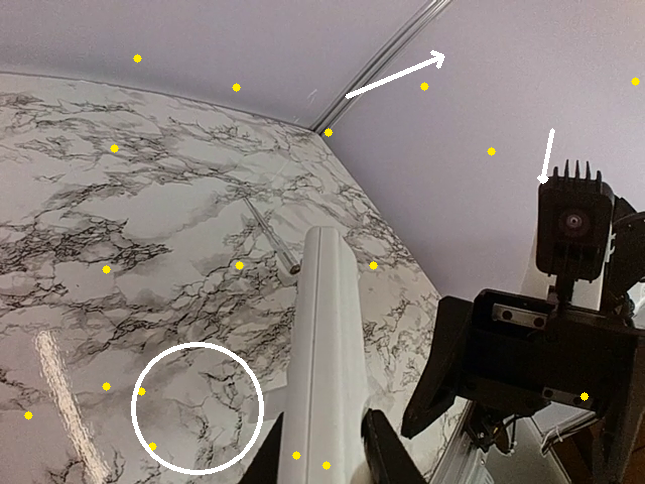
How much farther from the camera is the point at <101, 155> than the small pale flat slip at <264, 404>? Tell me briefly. Around 4.6 cm deeper.
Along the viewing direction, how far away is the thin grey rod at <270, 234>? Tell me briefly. Looks like 45.6 cm.
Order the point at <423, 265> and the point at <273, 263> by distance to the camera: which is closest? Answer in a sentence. The point at <273, 263> is in front.
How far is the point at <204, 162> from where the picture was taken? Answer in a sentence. It's about 45.7 cm away.
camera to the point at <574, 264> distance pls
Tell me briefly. Close to 13.3 cm.
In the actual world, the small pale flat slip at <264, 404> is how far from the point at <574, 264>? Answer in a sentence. I'd say 26.7 cm.
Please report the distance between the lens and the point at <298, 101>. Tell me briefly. Approximately 77.6 cm.
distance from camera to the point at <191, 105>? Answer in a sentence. Its depth is about 53.5 cm.
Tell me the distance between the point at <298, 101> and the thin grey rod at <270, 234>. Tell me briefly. Somewhere around 46.7 cm.
